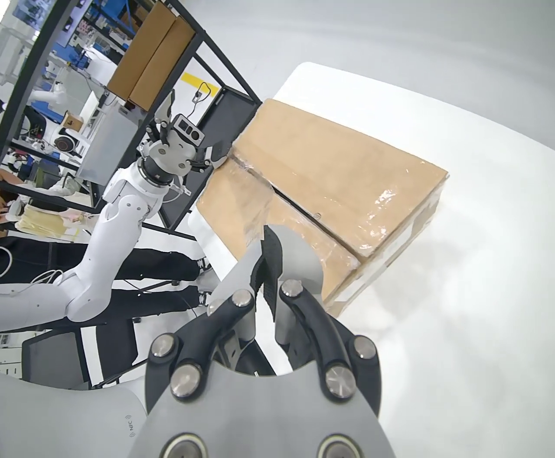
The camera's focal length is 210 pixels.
how long is the box at (180, 35)
(in metres) Roughly is fine.
Answer:
0.30 m
Need depth of the box at (180, 35) from the camera. (in metres) Roughly is fine.
Answer:
0.61 m
